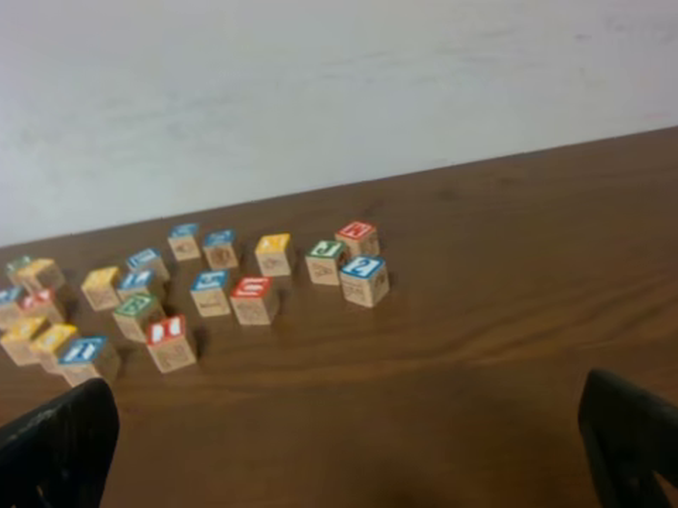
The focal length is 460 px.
Prompt: Give a pixel on any cubes, and its distance along the optical axis in mm.
Response: (211, 288), 402 millimeters

Prompt: Is the spot at (45, 414) located more distant from the camera compared to the spot at (513, 260)? True or false?
Response: false

Prompt: depth of the spot at (377, 449)
Response: Maybe 270 millimeters.

